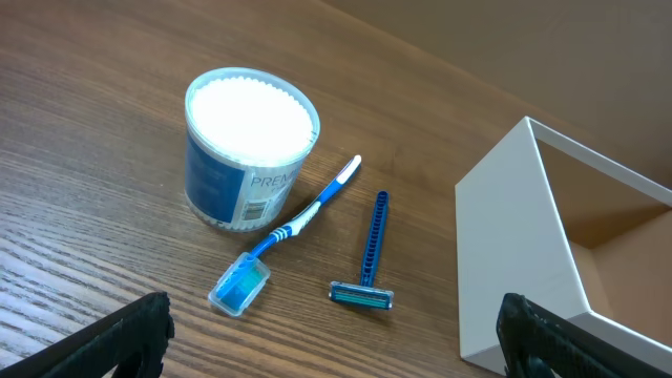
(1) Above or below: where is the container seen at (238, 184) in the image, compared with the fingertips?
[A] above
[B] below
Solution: A
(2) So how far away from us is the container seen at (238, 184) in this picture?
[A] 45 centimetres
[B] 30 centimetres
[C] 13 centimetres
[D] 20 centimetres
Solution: D
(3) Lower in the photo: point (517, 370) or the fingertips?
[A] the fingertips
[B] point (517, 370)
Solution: B
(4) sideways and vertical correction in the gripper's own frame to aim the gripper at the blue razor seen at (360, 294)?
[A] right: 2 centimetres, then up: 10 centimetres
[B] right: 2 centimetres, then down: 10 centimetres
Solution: B
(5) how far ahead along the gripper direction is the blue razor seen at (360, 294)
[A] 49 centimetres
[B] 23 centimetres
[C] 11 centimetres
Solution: C
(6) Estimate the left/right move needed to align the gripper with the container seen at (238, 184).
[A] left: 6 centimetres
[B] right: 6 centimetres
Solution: A
